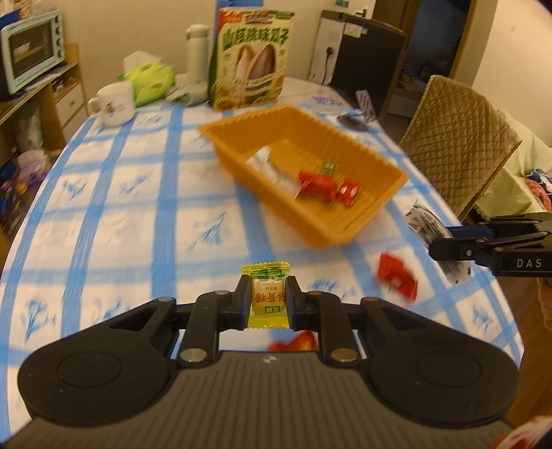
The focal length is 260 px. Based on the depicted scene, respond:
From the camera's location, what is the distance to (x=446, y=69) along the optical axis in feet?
10.399

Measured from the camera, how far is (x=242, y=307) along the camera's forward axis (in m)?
0.096

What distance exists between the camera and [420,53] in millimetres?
3021

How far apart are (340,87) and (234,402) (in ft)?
3.750

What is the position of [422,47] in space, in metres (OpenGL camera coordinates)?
(2.490, 2.781, -2.926)

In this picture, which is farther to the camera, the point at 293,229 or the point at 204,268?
the point at 293,229

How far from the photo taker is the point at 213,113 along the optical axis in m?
0.550

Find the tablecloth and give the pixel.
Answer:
[138,207]

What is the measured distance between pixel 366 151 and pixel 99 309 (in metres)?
0.442

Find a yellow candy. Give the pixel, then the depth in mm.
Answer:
[267, 297], 139 mm

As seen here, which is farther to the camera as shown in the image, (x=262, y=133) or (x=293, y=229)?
(x=262, y=133)

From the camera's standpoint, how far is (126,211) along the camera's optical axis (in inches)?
12.76

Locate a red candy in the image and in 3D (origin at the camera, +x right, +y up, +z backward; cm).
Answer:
[397, 280], at (16.0, -7.7, -28.7)

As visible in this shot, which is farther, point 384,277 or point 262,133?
point 262,133

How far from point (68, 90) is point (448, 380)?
1434 mm

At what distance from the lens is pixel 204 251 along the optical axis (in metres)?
0.299

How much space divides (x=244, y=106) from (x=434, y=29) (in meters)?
4.422

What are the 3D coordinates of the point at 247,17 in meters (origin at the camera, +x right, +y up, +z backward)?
(-0.045, 0.413, -0.410)

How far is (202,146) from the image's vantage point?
0.450 meters

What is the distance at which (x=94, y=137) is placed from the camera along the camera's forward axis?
1.454 feet
